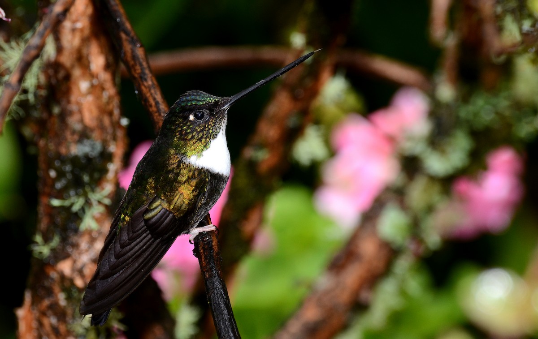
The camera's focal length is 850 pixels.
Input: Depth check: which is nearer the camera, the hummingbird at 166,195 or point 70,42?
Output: The hummingbird at 166,195
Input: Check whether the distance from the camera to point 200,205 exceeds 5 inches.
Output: Yes
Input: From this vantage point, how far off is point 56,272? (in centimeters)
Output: 33.6 centimeters
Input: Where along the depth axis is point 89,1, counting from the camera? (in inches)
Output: 12.7 inches
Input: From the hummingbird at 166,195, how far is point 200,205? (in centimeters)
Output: 1.3 centimeters
